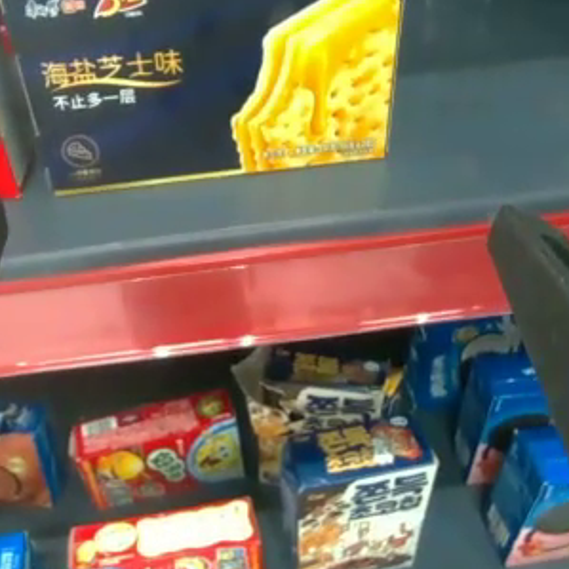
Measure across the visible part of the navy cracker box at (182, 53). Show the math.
True size ≈ 15.8 cm
Endpoints: (20, 71), (400, 30)
Size in pixels = √((400 − 20)² + (71 − 30)²) = 382 px
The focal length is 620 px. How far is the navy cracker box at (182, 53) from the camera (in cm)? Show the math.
Depth = focal length × true size / size in pixels = 620 × 15.8 / 382 = 25.6 cm
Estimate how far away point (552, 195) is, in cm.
25.9
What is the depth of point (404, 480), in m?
0.454
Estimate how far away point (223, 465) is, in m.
0.590
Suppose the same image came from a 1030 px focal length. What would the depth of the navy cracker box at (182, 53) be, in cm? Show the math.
Depth = focal length × true size / size in pixels = 1030 × 15.8 / 382 = 42.6 cm
